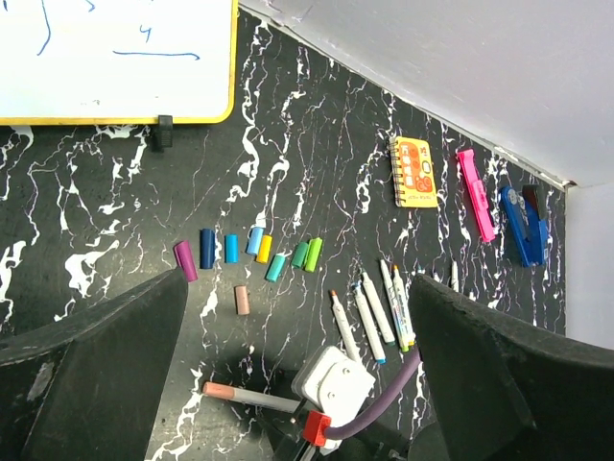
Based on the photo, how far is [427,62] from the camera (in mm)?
535

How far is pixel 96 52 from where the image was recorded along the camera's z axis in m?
0.313

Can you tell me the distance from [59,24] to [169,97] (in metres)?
0.099

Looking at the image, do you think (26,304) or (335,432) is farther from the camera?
(26,304)

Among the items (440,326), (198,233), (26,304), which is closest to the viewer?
(440,326)

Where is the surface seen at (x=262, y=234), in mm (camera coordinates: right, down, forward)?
(-43, 2, 427)

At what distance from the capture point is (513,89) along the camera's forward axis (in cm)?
56.7

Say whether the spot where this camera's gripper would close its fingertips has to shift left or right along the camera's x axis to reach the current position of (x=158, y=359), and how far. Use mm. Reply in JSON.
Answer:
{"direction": "left", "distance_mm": 44}

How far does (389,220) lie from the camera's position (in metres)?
0.536

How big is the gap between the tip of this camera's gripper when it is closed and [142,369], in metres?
0.063

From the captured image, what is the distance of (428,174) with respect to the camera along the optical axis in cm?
57.4

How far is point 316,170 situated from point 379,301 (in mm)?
191

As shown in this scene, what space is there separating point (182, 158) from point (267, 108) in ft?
0.417

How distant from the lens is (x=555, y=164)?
2.505 feet

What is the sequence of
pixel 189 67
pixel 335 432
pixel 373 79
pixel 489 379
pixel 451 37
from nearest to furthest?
pixel 489 379
pixel 335 432
pixel 189 67
pixel 451 37
pixel 373 79

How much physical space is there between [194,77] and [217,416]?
1.113ft

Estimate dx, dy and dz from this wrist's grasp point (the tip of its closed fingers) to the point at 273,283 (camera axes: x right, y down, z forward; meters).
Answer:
(-0.028, 0.039, 0.283)

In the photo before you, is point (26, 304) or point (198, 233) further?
point (198, 233)

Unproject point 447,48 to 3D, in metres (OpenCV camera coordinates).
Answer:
(0.200, -0.250, 0.507)

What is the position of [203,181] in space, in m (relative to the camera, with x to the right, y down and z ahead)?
(-0.104, -0.055, 0.407)

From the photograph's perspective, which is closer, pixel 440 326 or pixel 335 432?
pixel 440 326

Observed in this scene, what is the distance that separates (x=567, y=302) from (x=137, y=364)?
2.893 feet

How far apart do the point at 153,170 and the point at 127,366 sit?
31.6 cm

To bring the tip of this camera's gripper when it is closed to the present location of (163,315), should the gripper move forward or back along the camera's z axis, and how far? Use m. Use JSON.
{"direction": "back", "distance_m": 0.023}

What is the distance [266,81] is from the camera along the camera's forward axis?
1.520 ft

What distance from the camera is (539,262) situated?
26.38 inches

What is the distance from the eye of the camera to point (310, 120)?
0.489 metres
